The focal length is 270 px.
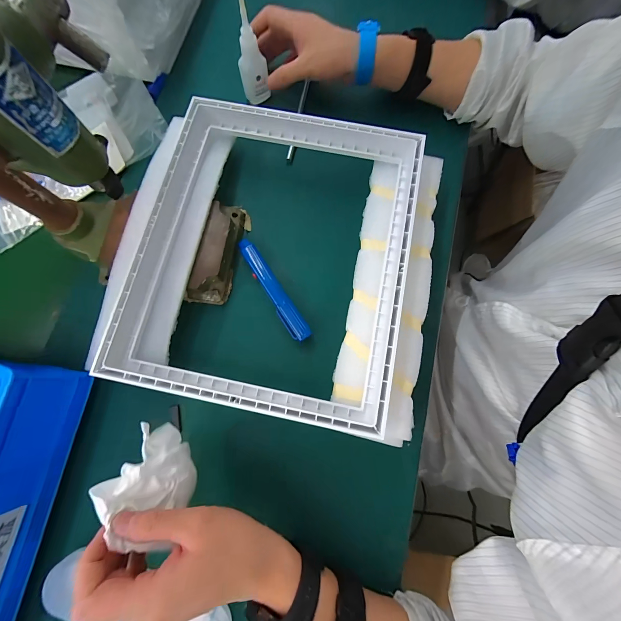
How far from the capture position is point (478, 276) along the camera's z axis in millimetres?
607

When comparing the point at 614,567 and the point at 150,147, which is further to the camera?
the point at 150,147

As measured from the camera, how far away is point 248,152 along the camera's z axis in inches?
14.80

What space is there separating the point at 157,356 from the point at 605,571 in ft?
1.186

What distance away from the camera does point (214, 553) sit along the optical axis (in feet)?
0.656

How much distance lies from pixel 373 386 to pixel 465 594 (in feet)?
0.579

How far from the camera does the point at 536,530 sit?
0.187 metres

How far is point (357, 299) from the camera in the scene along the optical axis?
0.986ft

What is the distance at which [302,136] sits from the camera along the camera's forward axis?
32.8 centimetres

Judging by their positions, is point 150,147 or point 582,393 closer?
point 582,393

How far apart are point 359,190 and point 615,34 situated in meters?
0.250

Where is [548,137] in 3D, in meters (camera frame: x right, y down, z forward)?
(0.247, -0.181, 0.286)

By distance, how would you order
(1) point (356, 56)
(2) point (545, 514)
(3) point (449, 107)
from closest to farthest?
(2) point (545, 514) < (1) point (356, 56) < (3) point (449, 107)

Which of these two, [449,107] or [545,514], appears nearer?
[545,514]

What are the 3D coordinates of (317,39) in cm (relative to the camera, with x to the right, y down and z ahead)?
(0.9, -32.2, 32.7)

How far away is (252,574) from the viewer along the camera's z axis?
205 mm

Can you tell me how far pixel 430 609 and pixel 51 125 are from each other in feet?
1.578

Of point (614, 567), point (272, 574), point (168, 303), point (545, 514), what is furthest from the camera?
point (168, 303)

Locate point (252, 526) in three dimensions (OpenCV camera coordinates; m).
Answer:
(-0.048, 0.180, 0.229)

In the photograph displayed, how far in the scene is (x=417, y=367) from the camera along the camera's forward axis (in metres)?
0.284

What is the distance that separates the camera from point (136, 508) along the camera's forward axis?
0.219m

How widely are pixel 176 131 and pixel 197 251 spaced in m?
0.162

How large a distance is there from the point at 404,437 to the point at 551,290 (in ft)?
0.622
